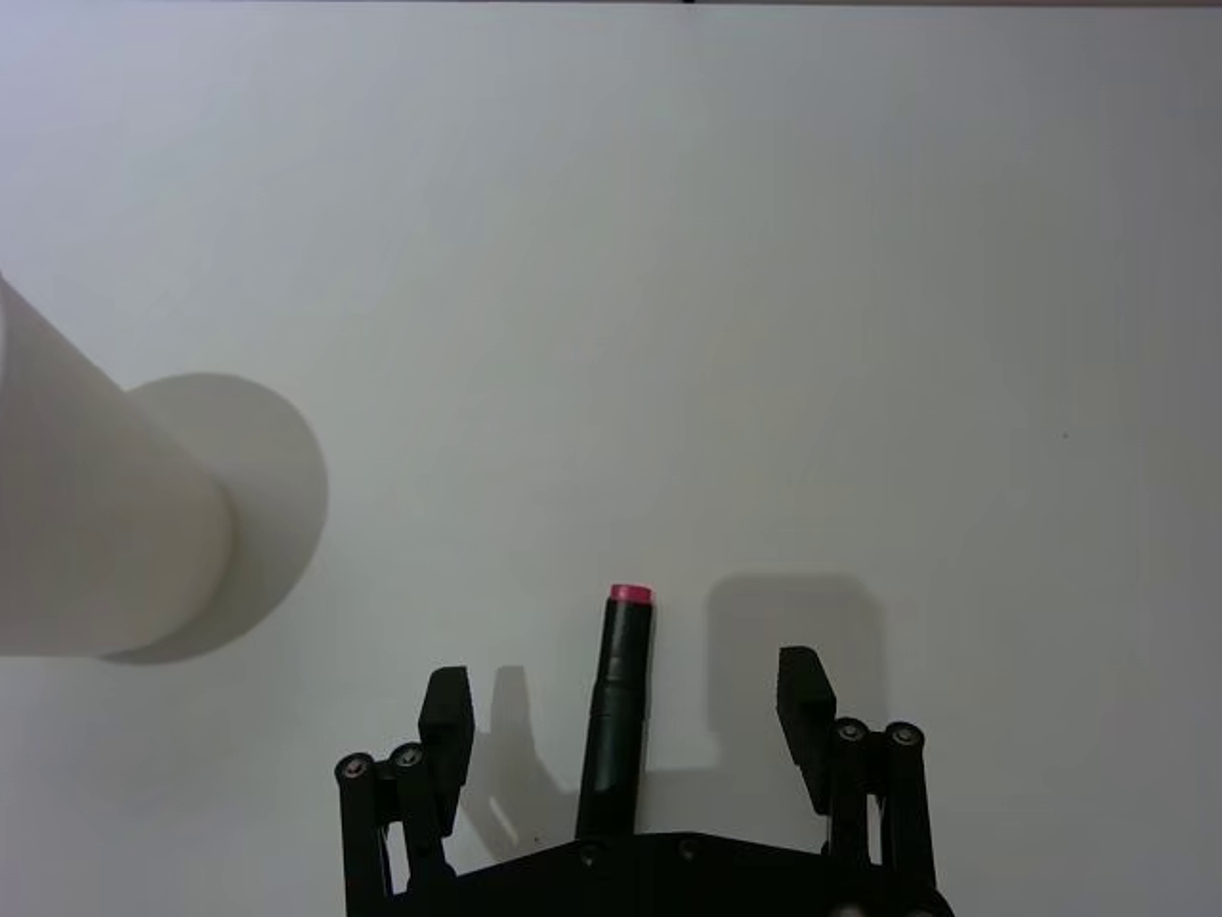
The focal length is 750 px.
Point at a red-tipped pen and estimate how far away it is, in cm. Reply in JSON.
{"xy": [619, 661], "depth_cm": 21.9}
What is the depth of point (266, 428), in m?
0.256
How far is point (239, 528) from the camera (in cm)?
24.4
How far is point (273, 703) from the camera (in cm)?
23.0
